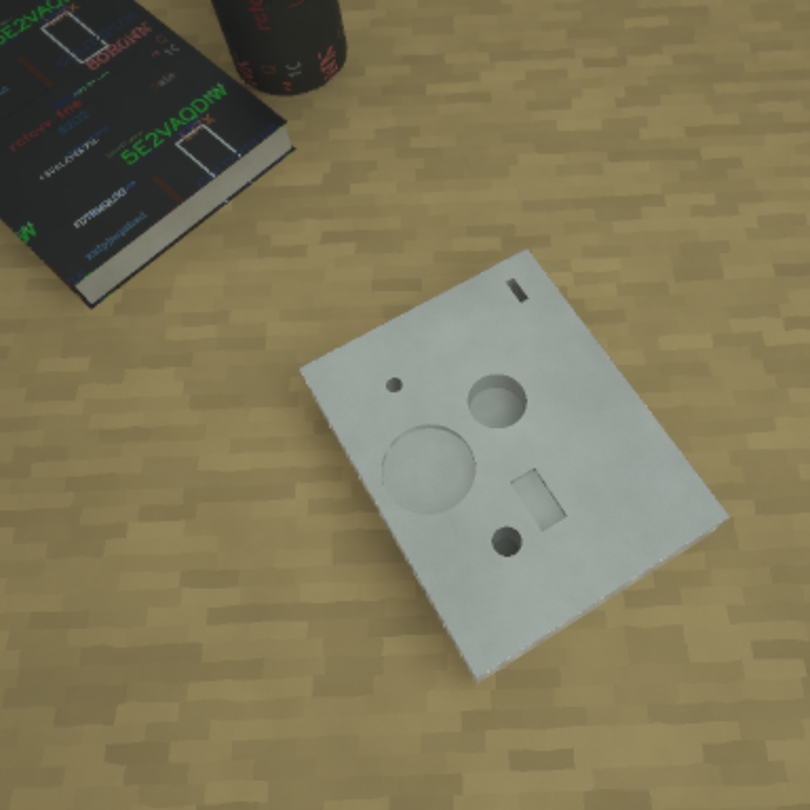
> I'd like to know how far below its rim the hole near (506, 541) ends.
0.9 inches.
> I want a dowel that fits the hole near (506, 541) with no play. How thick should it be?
0.5 inches.
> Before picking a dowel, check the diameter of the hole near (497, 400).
1.1 inches.
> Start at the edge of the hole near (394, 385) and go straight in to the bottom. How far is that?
0.5 inches.
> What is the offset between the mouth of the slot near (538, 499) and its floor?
0.2 inches.
